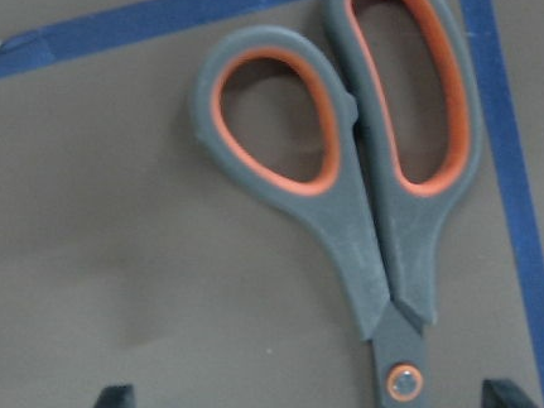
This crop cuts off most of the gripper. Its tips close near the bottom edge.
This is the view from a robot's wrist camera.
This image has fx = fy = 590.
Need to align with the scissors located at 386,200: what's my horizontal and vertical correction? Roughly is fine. right 22 mm, up 54 mm
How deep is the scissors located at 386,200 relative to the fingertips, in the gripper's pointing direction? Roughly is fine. ~5 mm
